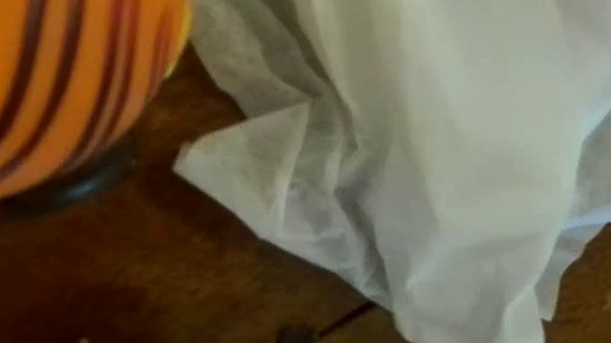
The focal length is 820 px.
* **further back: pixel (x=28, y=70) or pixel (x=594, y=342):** pixel (x=594, y=342)
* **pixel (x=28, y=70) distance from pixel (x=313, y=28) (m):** 0.06
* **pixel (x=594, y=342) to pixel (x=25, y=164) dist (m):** 0.17
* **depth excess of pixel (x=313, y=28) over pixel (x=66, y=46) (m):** 0.05
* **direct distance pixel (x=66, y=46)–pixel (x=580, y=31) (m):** 0.11
